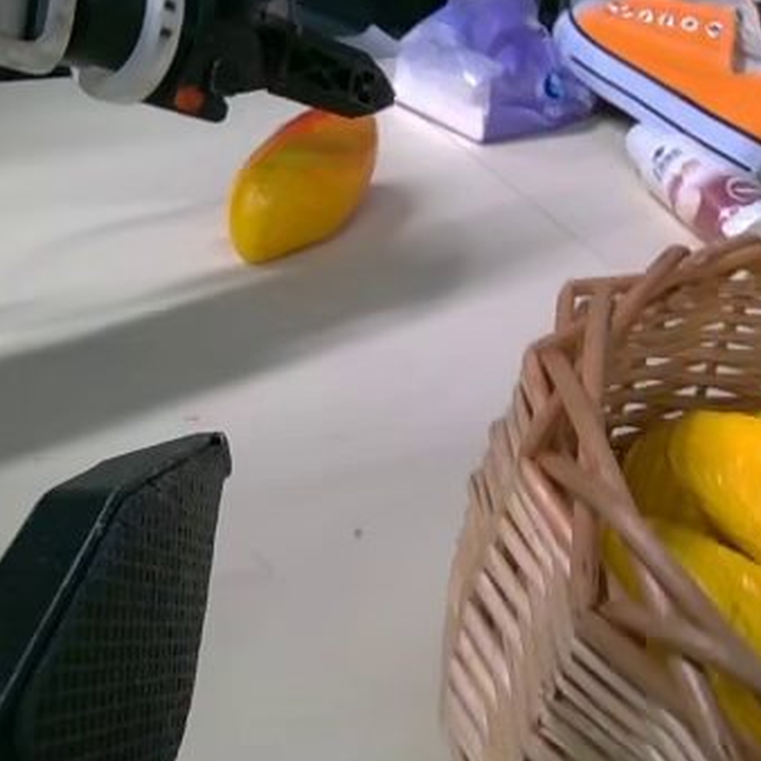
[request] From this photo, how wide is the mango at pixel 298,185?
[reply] The mango at pixel 298,185 measures 2.2 inches across.
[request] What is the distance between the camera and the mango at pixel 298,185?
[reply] In camera coordinates, the mango at pixel 298,185 has a depth of 16.6 inches.
